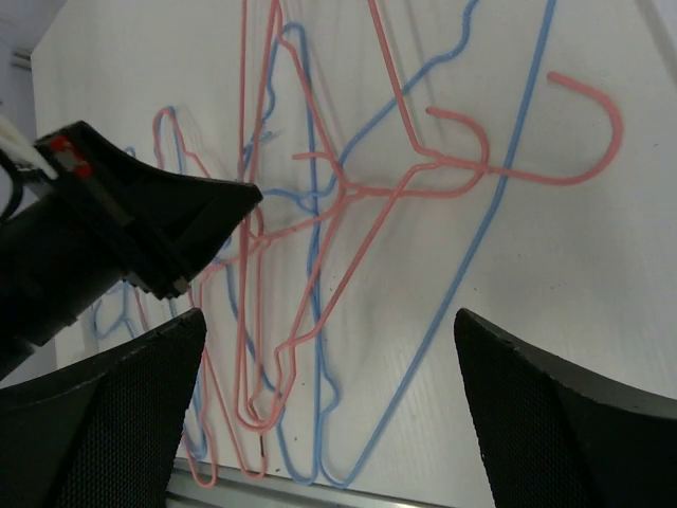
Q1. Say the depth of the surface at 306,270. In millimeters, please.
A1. I'd say 352 millimeters.

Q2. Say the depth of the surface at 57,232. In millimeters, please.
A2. I'd say 197 millimeters.

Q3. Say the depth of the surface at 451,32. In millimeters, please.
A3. I'd say 270 millimeters.

